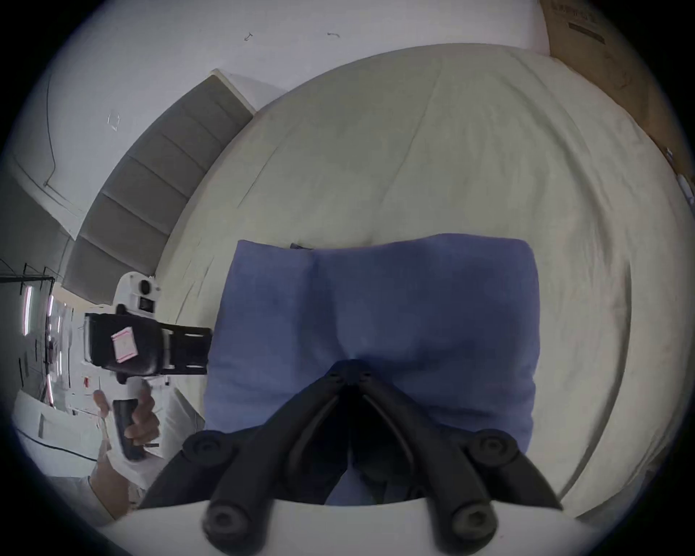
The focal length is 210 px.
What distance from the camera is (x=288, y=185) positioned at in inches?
9.73

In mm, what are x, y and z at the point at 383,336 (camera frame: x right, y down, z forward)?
(22, 35, 118)

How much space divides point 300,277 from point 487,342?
0.129 metres

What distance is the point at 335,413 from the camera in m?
0.072

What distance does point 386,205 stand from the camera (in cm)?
16.5

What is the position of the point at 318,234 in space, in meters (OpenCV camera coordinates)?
(-0.027, -0.041, 0.187)

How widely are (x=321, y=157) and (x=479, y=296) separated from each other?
0.809ft

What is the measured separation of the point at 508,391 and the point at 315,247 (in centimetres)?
18.0

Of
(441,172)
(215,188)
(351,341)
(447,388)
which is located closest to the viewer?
(447,388)

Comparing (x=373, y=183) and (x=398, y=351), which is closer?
(x=398, y=351)

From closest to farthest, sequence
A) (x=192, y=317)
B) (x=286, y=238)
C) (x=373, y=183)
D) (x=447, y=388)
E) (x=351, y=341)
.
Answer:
(x=447, y=388) → (x=351, y=341) → (x=373, y=183) → (x=286, y=238) → (x=192, y=317)

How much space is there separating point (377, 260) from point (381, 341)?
5.2 centimetres

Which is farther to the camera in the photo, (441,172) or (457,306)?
(441,172)

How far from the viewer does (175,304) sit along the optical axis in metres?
0.300

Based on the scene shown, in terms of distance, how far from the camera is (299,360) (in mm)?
131

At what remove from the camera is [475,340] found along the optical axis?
99mm

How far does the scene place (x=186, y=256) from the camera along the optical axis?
350 millimetres

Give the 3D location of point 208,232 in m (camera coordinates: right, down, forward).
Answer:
(-0.263, -0.087, 0.327)

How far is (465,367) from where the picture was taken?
3.75 inches

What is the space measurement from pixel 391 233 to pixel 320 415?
0.427ft

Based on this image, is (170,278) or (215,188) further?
(215,188)

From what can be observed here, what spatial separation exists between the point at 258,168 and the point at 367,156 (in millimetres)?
240

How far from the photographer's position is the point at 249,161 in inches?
14.83
